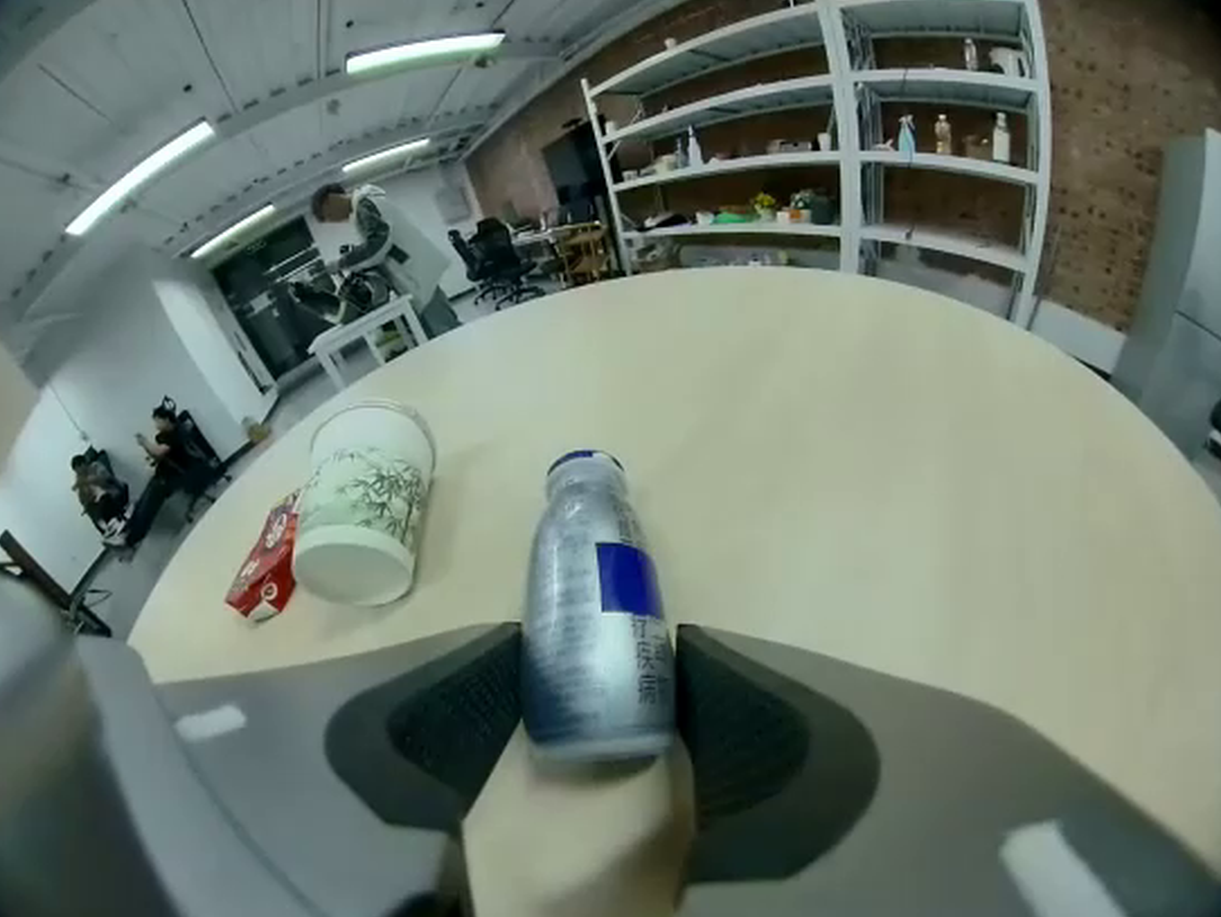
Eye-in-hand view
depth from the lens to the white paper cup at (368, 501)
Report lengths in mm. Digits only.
139

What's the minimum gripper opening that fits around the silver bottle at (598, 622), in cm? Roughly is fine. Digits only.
4

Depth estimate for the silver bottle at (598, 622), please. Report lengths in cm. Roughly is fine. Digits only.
9

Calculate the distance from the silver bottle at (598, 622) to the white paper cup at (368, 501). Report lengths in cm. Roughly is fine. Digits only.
12

